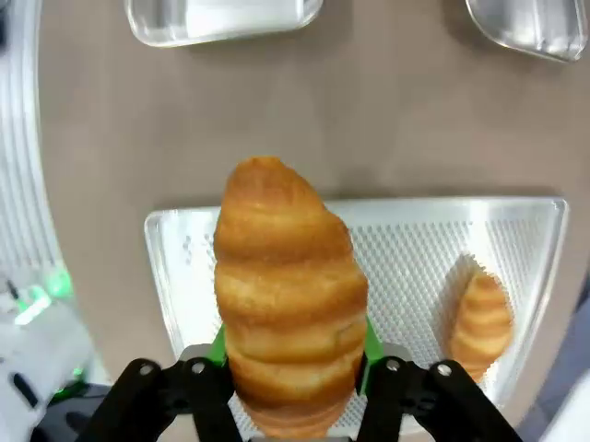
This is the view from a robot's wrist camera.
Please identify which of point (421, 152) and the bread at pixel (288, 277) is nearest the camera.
That would be the bread at pixel (288, 277).
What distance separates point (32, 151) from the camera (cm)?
I'd say 37.6cm.
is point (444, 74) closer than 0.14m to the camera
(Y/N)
N.
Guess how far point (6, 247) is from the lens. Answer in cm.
Approximately 42.4cm.
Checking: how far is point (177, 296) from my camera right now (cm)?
It's 29.5cm away.
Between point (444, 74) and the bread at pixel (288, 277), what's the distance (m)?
They're about 0.233m apart.
